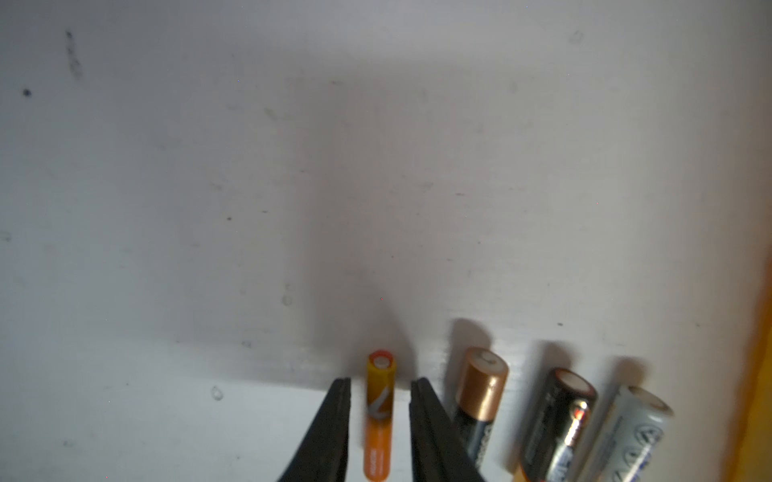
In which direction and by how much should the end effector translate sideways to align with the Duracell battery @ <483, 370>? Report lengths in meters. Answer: right by 0.032 meters
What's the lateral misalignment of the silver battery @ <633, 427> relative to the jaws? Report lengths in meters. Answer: right by 0.084 meters
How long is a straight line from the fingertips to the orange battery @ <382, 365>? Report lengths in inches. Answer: 0.4 inches
